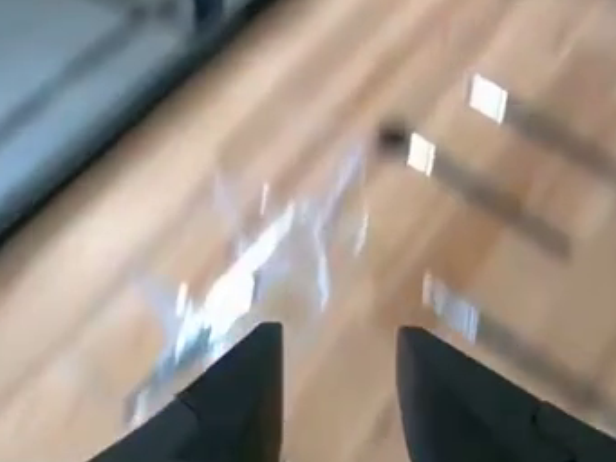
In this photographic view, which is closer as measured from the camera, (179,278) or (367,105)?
(179,278)

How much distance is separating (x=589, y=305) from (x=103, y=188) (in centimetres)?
32.7

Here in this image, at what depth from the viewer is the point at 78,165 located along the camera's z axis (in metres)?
0.426

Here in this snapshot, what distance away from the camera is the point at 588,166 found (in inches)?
14.97

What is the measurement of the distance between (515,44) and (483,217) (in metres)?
0.170

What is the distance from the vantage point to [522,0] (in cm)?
48.7

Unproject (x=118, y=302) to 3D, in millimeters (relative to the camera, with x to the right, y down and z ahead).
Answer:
(-119, 45, 363)

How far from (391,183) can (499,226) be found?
0.075m

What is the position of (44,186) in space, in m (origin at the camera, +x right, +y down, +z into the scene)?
(-0.187, -0.031, 0.412)

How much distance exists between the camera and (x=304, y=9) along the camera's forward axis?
51.6cm

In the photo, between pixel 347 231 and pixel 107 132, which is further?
pixel 107 132

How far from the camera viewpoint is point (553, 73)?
1.423 feet

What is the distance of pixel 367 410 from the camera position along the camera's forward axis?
30.5 centimetres

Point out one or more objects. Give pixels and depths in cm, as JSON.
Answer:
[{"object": "holder", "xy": [255, 267], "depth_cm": 36.5}]

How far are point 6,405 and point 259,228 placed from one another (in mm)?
184

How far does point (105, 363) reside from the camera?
0.338 m

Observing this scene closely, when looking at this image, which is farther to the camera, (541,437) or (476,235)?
(476,235)

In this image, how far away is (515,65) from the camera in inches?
17.48
